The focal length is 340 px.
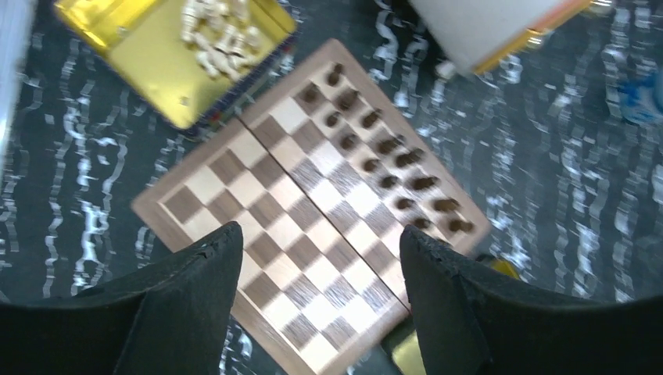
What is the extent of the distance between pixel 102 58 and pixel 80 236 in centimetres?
19.3

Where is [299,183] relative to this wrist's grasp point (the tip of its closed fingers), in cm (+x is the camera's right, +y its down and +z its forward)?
(-2.6, -2.5, 22.0)

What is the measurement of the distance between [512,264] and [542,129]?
182 millimetres

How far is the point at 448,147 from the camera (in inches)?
16.62

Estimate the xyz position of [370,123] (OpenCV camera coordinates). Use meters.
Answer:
(0.050, -0.074, 0.372)

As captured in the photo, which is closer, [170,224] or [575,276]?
[170,224]

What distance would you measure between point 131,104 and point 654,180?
0.681 metres

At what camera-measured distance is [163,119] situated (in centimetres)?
37.5

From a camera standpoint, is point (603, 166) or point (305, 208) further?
point (603, 166)

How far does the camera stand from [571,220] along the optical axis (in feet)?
1.454

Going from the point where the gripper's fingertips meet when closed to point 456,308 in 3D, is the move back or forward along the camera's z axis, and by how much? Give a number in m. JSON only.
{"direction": "back", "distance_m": 0.063}

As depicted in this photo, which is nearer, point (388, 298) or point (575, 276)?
point (388, 298)

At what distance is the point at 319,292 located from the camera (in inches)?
14.52

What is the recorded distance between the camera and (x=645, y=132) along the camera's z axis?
0.463 m

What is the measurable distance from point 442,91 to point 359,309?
0.930ft

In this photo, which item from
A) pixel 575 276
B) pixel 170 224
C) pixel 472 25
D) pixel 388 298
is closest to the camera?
pixel 472 25

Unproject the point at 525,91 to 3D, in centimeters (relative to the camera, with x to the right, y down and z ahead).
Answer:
(26.3, -13.0, 44.0)

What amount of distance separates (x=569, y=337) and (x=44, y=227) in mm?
455

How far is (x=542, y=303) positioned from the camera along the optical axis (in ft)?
0.208

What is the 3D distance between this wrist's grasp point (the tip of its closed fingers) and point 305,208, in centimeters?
22.1

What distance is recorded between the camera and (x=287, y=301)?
364mm

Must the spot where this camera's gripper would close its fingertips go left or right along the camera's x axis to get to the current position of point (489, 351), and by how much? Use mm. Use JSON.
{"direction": "right", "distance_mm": 36}

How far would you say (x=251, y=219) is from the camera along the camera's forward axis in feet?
1.185

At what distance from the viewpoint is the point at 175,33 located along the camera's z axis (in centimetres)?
37.4

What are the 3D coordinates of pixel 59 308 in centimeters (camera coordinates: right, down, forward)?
(-3.8, 1.7, 4.7)

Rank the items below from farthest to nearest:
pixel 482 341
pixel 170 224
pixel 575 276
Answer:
pixel 575 276 > pixel 170 224 > pixel 482 341

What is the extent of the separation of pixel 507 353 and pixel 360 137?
12.99 inches
